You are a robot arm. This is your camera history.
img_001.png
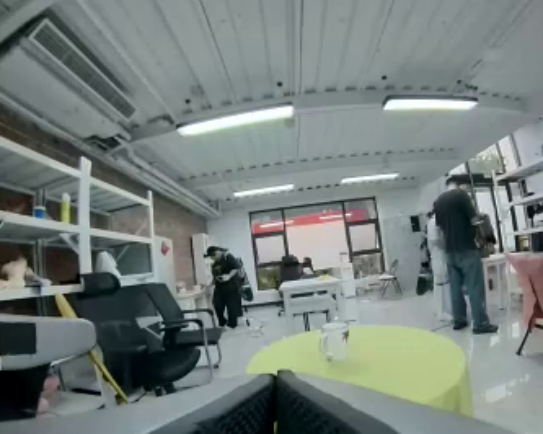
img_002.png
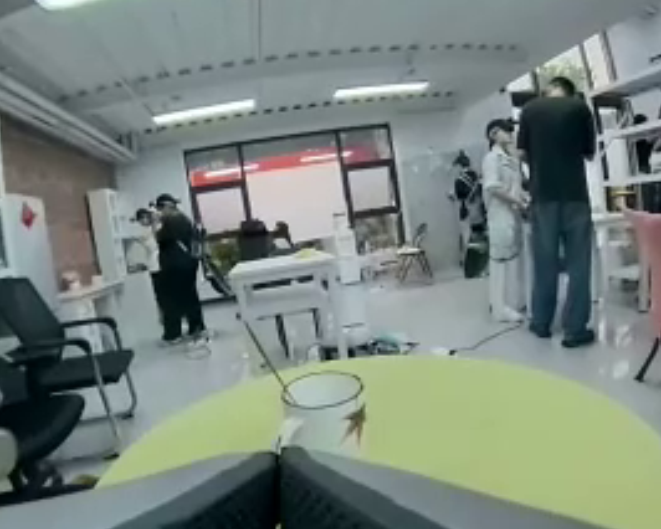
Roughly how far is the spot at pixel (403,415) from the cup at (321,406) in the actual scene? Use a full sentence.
The segment joining the spot at pixel (403,415) and the cup at (321,406) has a length of 0.21 meters.
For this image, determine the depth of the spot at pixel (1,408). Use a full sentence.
From where the picture was taken, the spot at pixel (1,408) is about 1.26 meters away.
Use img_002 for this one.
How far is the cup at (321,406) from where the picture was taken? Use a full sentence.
The camera is separated from the cup at (321,406) by 0.37 meters.
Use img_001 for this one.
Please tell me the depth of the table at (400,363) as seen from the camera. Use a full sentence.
The table at (400,363) has a depth from the camera of 0.59 meters.
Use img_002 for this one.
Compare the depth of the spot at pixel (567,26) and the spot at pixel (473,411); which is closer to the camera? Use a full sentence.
When the spot at pixel (567,26) and the spot at pixel (473,411) are compared by distance to the camera, the closer is the spot at pixel (473,411).
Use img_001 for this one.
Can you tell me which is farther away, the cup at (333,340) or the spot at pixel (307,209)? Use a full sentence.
As for the cup at (333,340) and the spot at pixel (307,209), the farther away is the spot at pixel (307,209).
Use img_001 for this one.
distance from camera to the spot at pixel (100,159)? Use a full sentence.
Looking through the camera, the spot at pixel (100,159) is about 2.96 meters away.
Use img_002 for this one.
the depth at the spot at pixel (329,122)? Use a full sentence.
The camera sees the spot at pixel (329,122) at a depth of 5.25 meters.
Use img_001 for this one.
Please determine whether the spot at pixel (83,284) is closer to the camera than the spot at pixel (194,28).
yes
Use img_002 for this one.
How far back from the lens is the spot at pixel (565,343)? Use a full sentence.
The spot at pixel (565,343) sits 2.46 meters from the camera.
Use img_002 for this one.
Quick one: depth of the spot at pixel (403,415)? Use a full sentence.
From where the picture was taken, the spot at pixel (403,415) is about 0.53 meters away.
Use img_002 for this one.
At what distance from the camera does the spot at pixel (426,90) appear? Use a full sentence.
The spot at pixel (426,90) has a depth from the camera of 5.42 meters.
